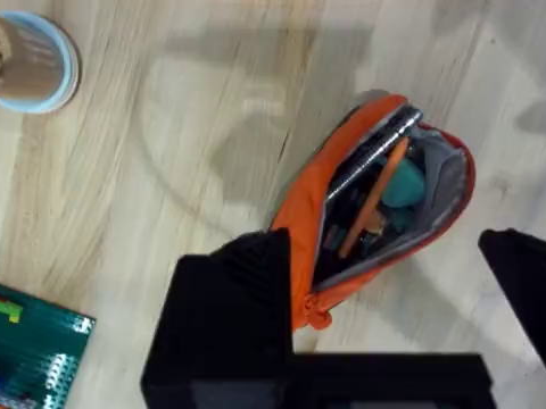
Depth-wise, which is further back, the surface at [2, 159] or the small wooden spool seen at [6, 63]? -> surface at [2, 159]
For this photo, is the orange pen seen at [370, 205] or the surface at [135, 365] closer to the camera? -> orange pen seen at [370, 205]
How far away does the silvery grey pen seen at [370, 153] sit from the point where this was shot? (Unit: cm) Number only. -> 32.7
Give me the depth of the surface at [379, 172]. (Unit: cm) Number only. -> 34.0
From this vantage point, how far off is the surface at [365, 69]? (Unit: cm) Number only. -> 36.2
